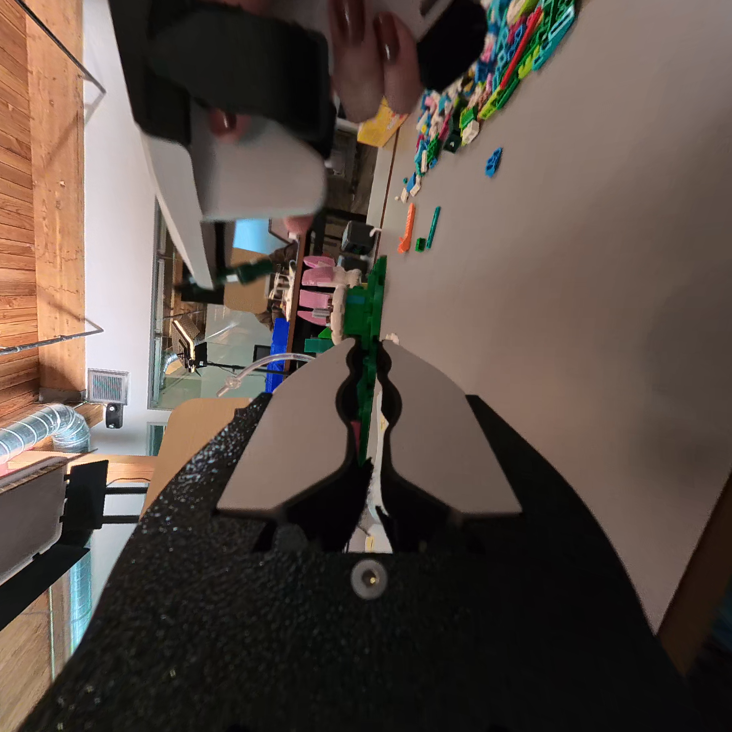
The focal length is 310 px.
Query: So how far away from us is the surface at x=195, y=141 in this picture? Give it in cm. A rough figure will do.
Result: Roughly 10 cm
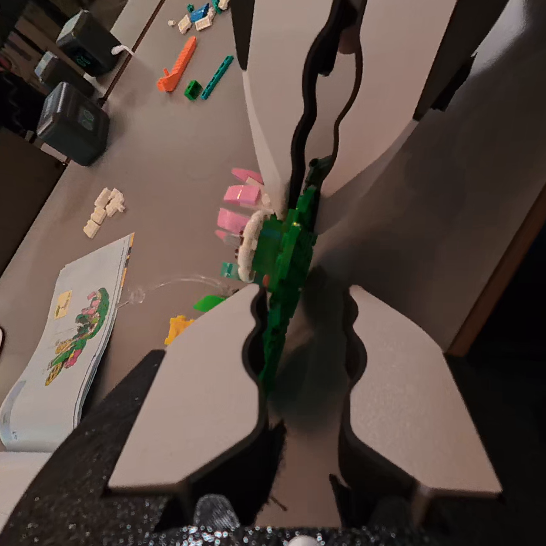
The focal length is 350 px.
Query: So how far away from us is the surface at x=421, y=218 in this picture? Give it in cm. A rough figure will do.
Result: Roughly 18 cm
